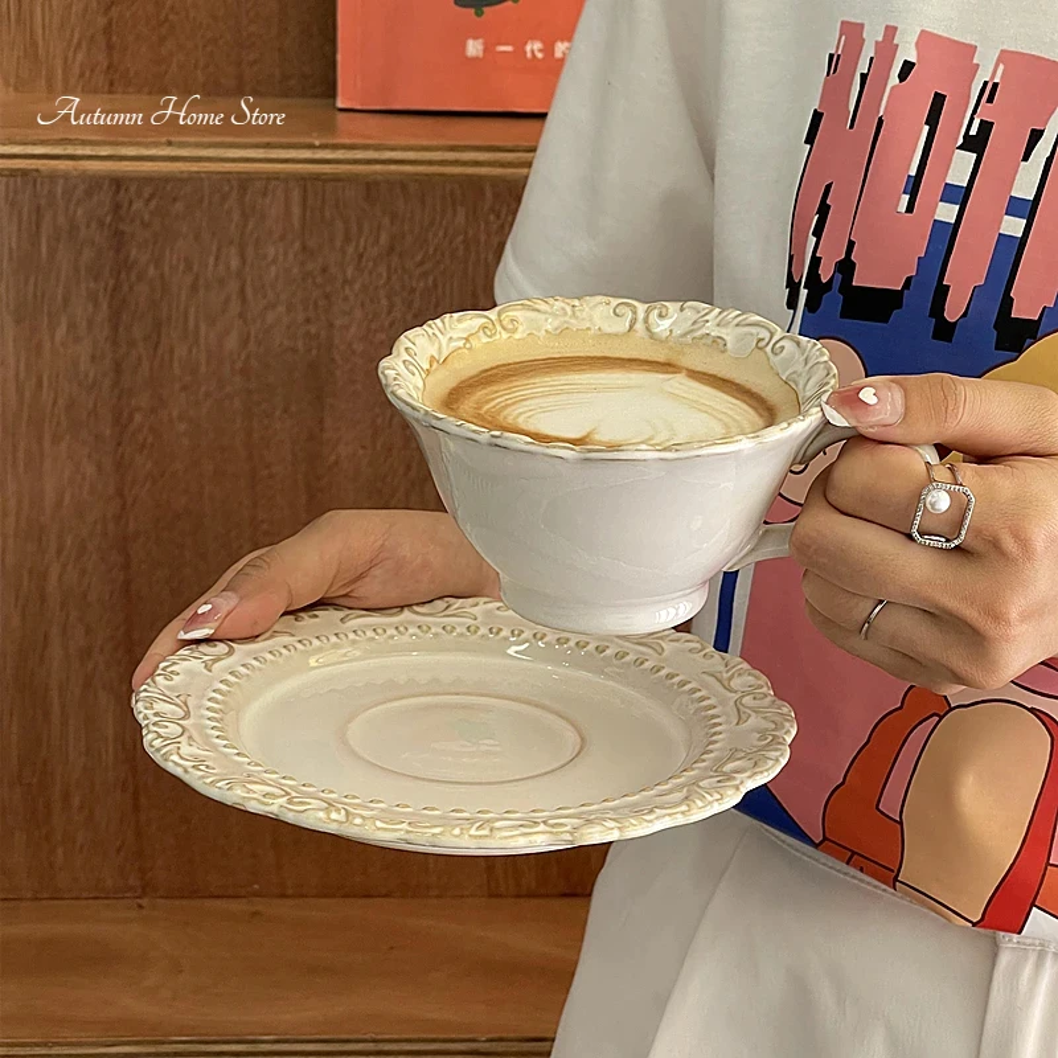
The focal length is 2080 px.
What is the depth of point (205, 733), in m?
0.545
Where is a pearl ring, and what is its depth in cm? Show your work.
Location: (939, 505)
Opposite edges: (935, 546), (950, 463)
Apparent span = sqrt((950 - 935)**2 + (546 - 463)**2) = 84 px
Physical span ~ 2.0 cm
Distance = focal length * physical span / apparent span = 2080 * 2.0 / 84 = 49.5 cm
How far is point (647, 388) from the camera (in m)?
0.530
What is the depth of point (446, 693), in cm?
60.2
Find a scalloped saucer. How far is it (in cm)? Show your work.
Location: (462, 726)
Opposite edges: (139, 716), (790, 737)
Apparent span = sqrt((790 - 139)**2 + (737 - 716)**2) = 651 px
Physical span ~ 17.9 cm
Distance = focal length * physical span / apparent span = 2080 * 17.9 / 651 = 57.2 cm
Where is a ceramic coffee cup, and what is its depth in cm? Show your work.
Location: (614, 495)
Opposite edges: (427, 459), (848, 435)
Apparent span = sqrt((848 - 427)**2 + (459 - 435)**2) = 422 px
Physical span ~ 10.1 cm
Distance = focal length * physical span / apparent span = 2080 * 10.1 / 422 = 49.8 cm
